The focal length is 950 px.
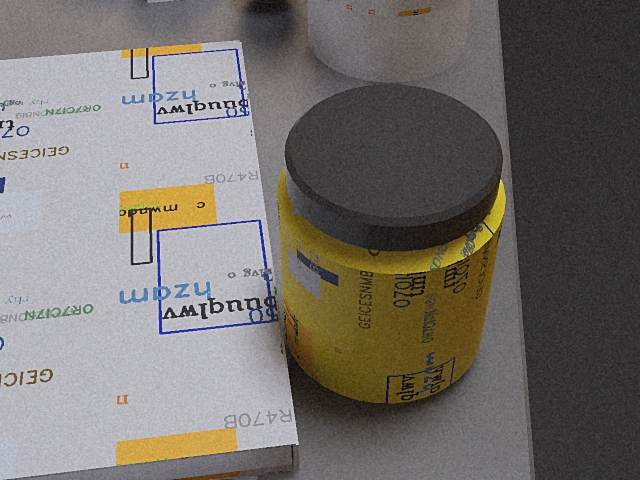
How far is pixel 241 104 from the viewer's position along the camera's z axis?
1.520 feet

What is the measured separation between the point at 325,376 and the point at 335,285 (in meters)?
0.053

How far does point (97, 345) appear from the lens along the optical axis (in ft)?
1.180

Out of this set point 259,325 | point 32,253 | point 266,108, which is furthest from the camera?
point 266,108

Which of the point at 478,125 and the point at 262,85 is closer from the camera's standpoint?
the point at 478,125

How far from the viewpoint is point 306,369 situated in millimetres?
362

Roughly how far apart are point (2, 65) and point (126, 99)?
0.241 ft

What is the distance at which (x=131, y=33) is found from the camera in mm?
538

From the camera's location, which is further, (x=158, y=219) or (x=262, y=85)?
(x=262, y=85)

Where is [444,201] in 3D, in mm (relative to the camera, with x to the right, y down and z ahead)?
(39, -12, 298)

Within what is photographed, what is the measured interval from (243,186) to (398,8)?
0.416 feet

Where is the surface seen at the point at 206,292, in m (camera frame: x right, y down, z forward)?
(-0.045, 0.021, 0.378)

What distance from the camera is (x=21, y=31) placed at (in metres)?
0.540

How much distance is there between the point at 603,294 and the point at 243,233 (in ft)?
3.382

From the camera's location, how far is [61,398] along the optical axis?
343 millimetres

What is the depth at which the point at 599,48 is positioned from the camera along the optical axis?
69.15 inches

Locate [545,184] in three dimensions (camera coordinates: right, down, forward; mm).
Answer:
(353, -87, 1496)

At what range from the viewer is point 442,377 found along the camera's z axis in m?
0.352

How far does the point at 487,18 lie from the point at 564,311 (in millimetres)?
835

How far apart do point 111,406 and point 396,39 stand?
244 mm

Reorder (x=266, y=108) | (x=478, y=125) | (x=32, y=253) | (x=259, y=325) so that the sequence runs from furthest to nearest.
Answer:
(x=266, y=108), (x=32, y=253), (x=259, y=325), (x=478, y=125)

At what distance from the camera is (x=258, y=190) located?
0.420m

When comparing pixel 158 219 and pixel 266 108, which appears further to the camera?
pixel 266 108
